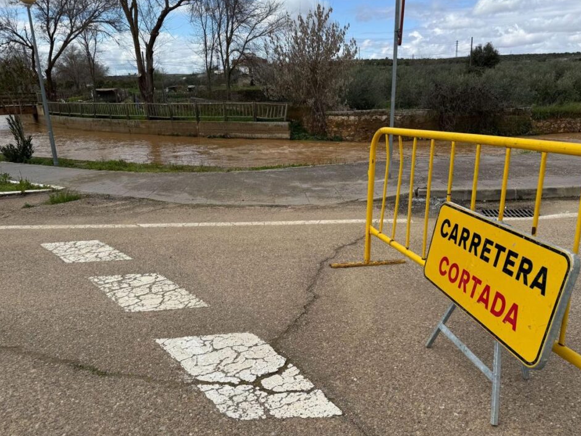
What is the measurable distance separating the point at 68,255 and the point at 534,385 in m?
4.48

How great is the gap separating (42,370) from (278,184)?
19.1ft

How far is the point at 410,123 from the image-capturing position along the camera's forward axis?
17922 millimetres

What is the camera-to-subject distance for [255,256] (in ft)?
15.2

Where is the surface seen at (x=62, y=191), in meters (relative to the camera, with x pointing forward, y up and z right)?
(7.94, 0.49, -4.12)

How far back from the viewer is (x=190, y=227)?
580cm

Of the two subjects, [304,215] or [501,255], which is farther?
[304,215]

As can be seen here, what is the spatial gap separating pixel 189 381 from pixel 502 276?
6.14 ft

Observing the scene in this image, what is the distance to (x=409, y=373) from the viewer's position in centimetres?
261

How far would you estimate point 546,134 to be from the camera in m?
18.3

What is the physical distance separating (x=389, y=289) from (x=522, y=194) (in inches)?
170

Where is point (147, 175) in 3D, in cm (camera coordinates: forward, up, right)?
(943, 91, -308)

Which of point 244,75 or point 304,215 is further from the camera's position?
point 244,75

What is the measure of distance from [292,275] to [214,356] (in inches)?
55.6

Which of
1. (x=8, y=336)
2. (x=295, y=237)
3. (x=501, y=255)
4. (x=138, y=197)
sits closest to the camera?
(x=501, y=255)

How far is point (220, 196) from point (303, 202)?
150 cm

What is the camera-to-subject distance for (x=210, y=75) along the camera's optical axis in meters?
38.2

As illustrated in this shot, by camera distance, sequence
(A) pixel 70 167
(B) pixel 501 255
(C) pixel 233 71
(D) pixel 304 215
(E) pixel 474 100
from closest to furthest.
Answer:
(B) pixel 501 255 < (D) pixel 304 215 < (A) pixel 70 167 < (E) pixel 474 100 < (C) pixel 233 71

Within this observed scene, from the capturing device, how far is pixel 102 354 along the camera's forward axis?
291 cm

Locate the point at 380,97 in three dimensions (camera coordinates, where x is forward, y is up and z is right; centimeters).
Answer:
(2104, 580, 436)

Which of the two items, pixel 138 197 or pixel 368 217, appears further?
pixel 138 197

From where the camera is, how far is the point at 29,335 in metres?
3.16

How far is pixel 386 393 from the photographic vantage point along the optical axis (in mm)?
2457
